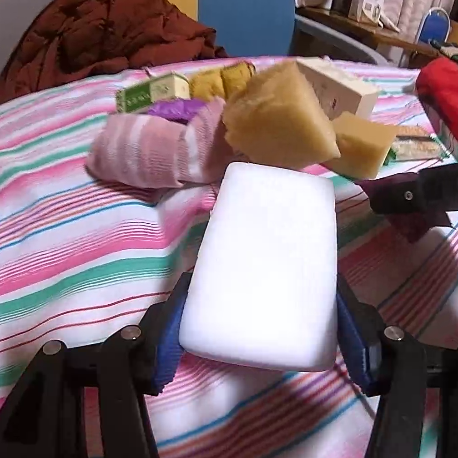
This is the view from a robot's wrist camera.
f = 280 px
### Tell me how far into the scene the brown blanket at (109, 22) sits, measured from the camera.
53 cm

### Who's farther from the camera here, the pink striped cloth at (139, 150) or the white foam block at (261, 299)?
the pink striped cloth

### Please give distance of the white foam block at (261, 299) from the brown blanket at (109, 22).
78 cm

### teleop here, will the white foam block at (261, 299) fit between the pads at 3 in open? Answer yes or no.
yes

